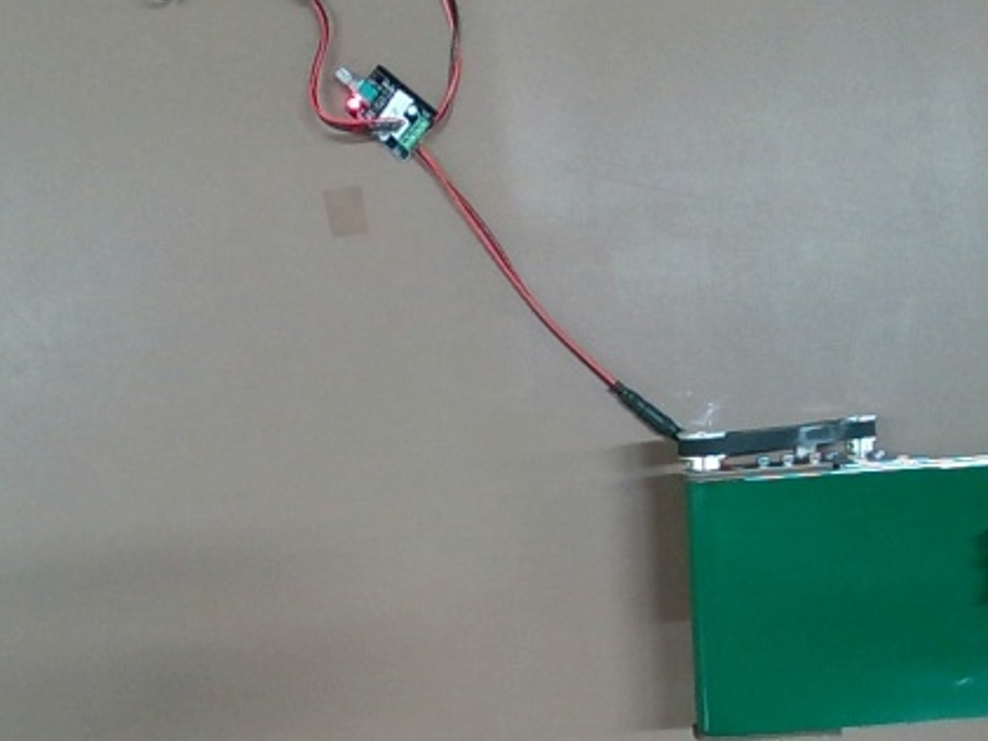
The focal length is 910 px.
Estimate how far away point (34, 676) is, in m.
0.607
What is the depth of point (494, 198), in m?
0.564
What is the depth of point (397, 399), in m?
0.580
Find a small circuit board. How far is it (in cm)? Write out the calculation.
Pixel: (379, 99)
Opposite edges: (349, 70), (420, 138)
Apparent size = sqrt((420 - 349)^2 + (138 - 70)^2) = 98 px
Physical size ≈ 6.2 cm
Depth = focal length * physical size / apparent size = 910 * 6.2 / 98 = 57.6 cm
